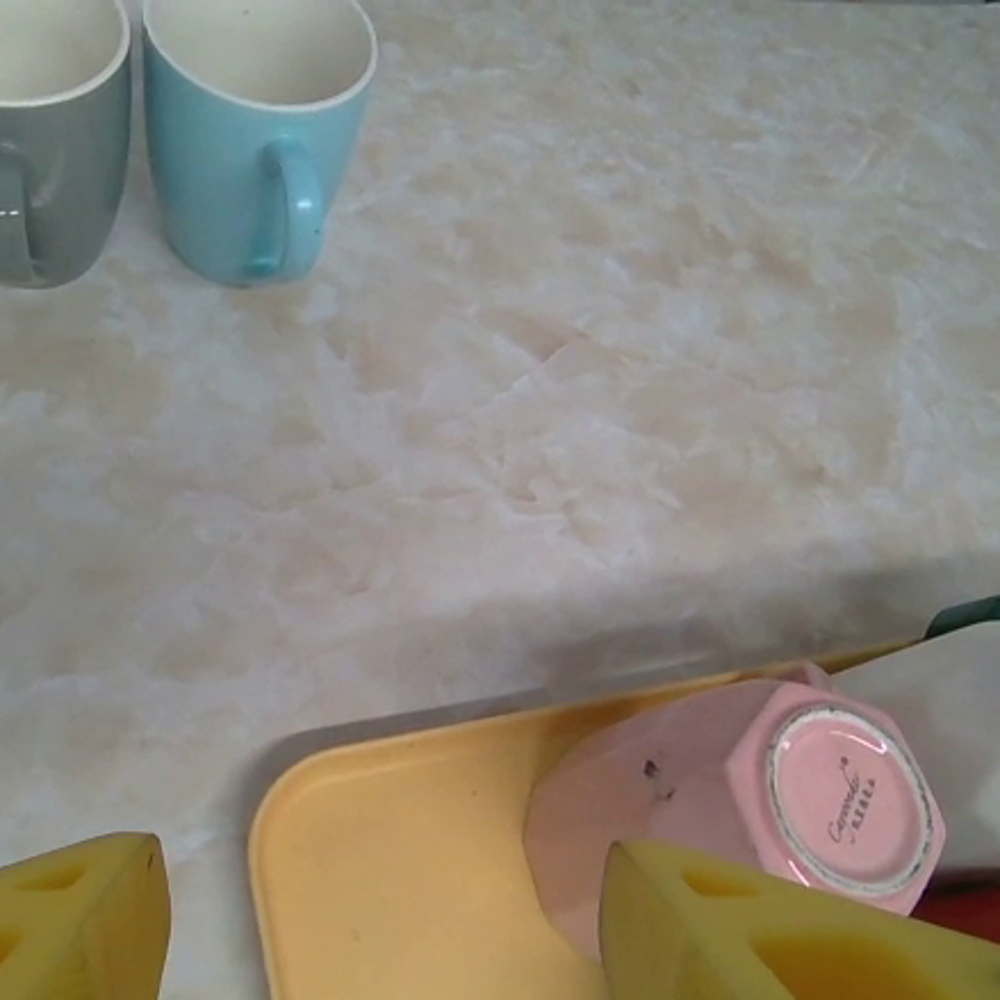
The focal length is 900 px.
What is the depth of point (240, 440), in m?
0.359
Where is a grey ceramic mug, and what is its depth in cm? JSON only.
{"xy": [1, 187], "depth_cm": 27.7}
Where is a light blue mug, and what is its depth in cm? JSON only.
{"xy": [253, 80], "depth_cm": 35.2}
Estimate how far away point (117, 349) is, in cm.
36.3
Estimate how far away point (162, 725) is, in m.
0.305
